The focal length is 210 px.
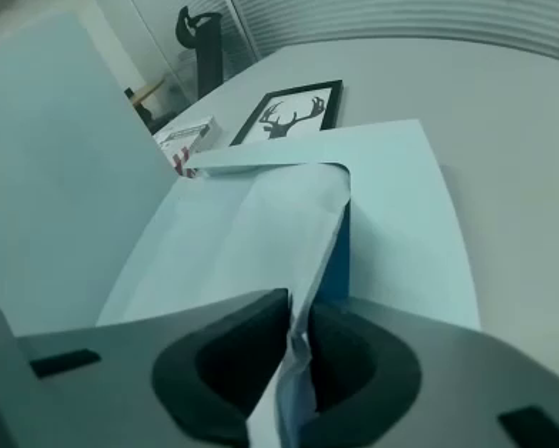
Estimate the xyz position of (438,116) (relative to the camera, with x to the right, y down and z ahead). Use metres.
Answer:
(0.200, -0.128, 0.207)

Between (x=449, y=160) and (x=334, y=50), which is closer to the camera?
(x=449, y=160)

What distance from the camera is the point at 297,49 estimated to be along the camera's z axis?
55.1 centimetres

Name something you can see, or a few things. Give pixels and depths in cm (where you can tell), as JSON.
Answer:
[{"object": "folder", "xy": [407, 209], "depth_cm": 11.3}, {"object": "paper", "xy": [250, 236]}]

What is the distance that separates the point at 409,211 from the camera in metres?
0.11

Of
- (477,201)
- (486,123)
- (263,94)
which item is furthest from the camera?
(263,94)

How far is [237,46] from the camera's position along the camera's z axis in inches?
30.54

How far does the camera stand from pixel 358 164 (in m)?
0.13

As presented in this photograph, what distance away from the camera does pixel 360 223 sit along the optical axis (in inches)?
4.79

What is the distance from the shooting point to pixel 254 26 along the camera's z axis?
2.104ft

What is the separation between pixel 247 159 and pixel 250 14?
855mm

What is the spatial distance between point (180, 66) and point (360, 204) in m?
1.79

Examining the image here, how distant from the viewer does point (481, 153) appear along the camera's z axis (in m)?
0.16

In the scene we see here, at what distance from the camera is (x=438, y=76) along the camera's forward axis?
0.812 ft

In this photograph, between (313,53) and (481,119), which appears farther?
(313,53)

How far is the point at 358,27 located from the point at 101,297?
2.625 feet

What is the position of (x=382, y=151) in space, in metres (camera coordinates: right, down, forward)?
(0.070, -0.047, 0.131)

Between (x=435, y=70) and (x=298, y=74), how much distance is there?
28.8 centimetres
